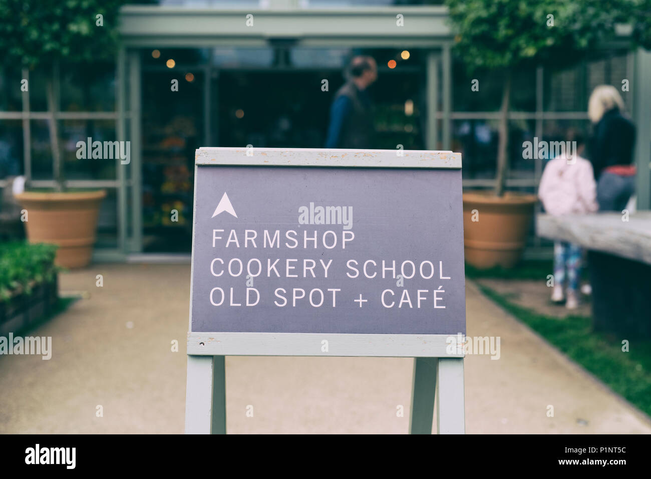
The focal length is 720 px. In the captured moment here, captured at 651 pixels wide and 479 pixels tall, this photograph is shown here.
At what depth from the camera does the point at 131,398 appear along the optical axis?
4.01m

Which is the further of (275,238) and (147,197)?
(147,197)

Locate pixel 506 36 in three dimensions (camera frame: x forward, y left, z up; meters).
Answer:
(7.28, -1.82, 2.04)

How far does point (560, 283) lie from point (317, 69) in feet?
14.1

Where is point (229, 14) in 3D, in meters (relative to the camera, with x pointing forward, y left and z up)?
(8.44, 1.12, 2.63)

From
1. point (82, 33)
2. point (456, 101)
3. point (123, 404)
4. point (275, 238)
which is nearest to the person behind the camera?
point (275, 238)

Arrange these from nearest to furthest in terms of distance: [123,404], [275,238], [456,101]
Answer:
[275,238], [123,404], [456,101]

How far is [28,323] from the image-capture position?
5.42m

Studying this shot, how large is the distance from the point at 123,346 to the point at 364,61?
105 inches

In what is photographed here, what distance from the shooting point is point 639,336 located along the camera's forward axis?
5.13m

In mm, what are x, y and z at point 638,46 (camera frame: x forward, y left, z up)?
(6480, -2808, 1730)

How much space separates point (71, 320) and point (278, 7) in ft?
15.2

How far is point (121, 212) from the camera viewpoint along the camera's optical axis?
868 centimetres

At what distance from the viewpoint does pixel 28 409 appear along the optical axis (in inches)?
150

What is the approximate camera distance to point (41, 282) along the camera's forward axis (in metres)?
5.73

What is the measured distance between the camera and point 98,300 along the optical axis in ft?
21.4

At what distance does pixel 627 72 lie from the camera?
8.64 meters

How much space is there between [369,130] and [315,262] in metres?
3.21

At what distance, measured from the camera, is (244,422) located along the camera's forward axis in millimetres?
3664

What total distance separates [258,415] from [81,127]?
19.6 ft

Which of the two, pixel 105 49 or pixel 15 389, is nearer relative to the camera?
pixel 15 389

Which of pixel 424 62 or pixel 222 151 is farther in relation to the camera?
pixel 424 62

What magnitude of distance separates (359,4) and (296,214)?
6984mm
